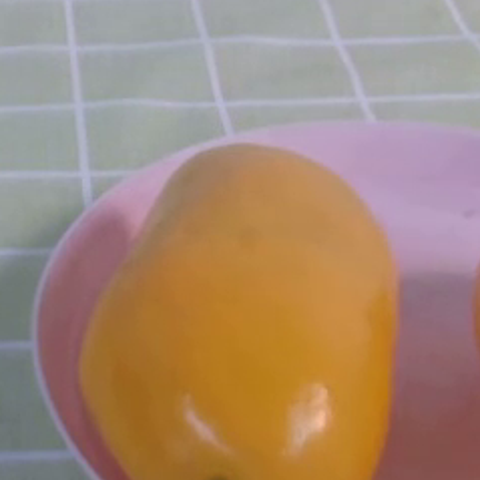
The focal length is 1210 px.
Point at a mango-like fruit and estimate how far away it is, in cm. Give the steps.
Position in the image: (240, 342)
Opposite edges: (91, 314), (393, 372)
Size in pixels = √((393 − 91)² + (372 − 314)²) = 308 px
True size ≈ 6.4 cm
Depth = focal length × true size ÷ size in pixels = 1210 × 6.4 ÷ 308 = 25.1 cm
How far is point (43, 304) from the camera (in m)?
0.306
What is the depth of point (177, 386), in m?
0.231
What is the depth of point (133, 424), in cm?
23.9
